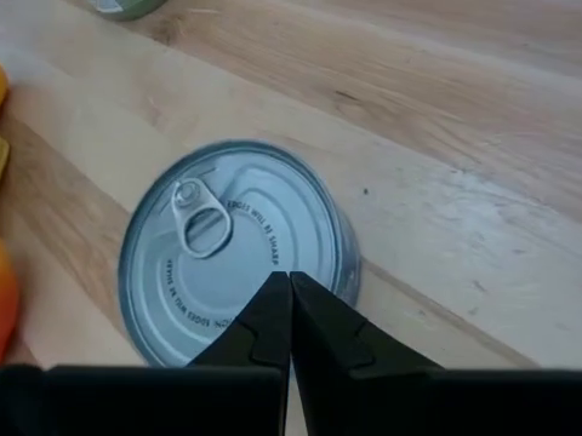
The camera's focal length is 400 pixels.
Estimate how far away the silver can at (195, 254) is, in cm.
13.8
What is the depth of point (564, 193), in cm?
12.2
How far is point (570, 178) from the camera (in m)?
0.123
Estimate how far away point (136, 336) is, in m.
0.132
